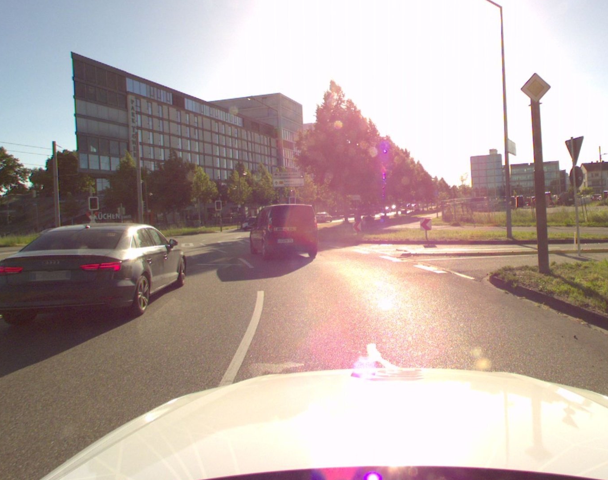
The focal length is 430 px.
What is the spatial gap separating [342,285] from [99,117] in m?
82.8

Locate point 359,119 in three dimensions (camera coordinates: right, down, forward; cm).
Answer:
(562, -1164, 4140)

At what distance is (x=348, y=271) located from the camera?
10616mm

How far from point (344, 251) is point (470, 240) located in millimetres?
5219

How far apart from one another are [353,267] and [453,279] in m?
3.26

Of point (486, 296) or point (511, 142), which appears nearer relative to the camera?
point (486, 296)

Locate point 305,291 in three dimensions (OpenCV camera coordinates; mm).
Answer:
(83, 942, 8349)

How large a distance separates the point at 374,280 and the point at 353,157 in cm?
3290

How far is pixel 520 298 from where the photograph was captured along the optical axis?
21.4 feet

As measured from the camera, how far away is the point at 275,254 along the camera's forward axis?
1397cm

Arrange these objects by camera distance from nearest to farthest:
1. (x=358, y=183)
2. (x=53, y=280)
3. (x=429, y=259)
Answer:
(x=53, y=280) < (x=429, y=259) < (x=358, y=183)

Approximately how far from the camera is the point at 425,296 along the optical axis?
722 centimetres

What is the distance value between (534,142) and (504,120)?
9.89 metres

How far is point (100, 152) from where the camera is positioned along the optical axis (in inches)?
3173

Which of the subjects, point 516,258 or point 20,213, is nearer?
point 516,258

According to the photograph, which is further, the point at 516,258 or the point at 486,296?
the point at 516,258

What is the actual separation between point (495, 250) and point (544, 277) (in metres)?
6.55

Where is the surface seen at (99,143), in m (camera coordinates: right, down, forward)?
(-34.24, -16.82, 80.87)

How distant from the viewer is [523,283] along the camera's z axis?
23.1 feet

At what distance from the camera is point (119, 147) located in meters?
84.0

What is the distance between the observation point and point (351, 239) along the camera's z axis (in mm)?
21131

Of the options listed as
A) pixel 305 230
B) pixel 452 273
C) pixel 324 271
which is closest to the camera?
pixel 452 273

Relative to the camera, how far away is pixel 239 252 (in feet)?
60.4
